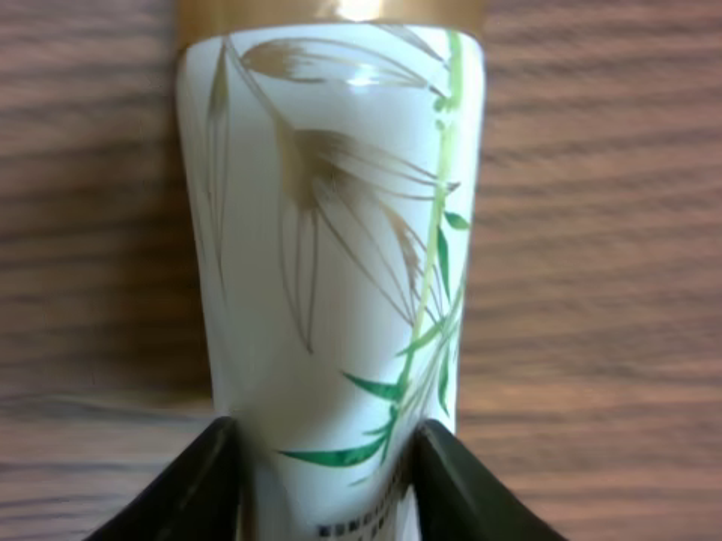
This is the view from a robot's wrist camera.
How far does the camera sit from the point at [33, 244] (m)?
about 0.095m

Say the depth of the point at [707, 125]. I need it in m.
about 0.133m

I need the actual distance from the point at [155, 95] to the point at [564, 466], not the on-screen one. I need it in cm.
about 13.8cm

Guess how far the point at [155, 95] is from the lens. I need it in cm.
about 9.7cm

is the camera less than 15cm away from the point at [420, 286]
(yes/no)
yes

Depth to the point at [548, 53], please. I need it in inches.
about 4.7in

